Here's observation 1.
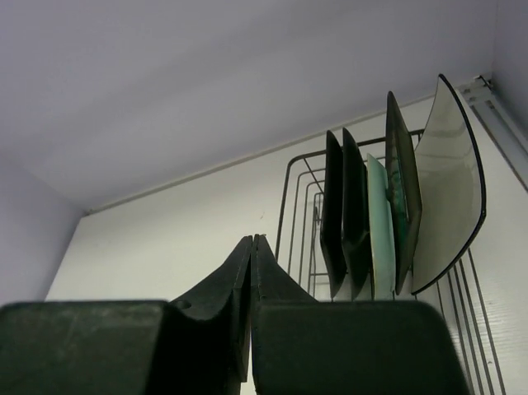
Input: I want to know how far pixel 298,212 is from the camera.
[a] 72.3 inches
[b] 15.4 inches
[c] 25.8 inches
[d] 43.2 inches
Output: c
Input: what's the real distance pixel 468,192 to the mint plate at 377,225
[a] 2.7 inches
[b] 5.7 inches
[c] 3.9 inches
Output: c
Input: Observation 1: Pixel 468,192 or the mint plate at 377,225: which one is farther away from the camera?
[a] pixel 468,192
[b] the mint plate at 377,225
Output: b
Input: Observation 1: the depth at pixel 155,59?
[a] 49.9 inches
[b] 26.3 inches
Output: b
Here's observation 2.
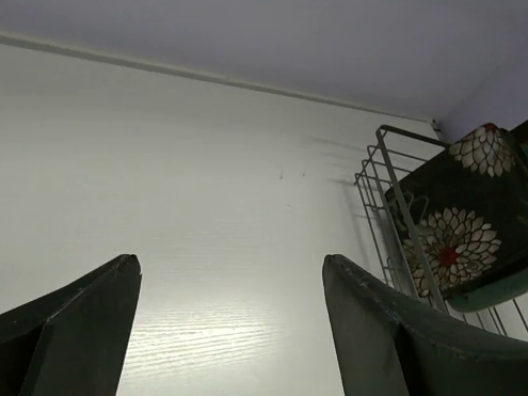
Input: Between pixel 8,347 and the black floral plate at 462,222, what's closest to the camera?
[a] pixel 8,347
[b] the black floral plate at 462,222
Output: a
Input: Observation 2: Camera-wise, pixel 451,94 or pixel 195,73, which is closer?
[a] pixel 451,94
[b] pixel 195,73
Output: b
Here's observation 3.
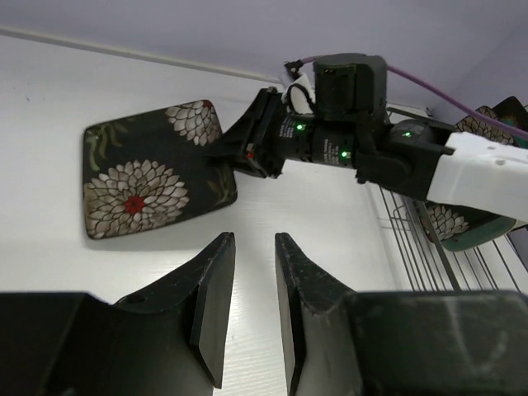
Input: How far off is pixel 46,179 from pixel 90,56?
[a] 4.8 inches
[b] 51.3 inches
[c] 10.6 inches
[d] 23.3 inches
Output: c
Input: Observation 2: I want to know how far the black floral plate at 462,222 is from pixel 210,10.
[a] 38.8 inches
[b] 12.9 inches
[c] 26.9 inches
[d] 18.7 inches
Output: d
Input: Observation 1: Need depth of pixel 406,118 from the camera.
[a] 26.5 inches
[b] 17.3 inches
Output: a
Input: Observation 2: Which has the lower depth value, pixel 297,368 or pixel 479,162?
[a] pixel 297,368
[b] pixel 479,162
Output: a
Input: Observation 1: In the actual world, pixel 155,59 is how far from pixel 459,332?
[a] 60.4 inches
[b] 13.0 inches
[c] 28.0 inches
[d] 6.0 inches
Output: c
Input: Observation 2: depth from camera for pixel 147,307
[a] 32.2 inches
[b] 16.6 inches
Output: b
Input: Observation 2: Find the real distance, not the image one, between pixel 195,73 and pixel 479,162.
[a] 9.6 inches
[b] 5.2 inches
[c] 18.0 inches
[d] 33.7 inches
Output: c
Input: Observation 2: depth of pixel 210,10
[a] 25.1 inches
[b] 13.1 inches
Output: a
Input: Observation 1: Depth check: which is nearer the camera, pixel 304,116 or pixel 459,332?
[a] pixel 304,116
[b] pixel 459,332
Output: b
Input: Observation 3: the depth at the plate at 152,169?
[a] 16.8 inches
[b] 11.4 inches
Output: a
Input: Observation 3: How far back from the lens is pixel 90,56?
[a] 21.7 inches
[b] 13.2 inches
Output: a
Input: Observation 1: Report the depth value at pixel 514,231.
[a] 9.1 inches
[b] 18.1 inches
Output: b
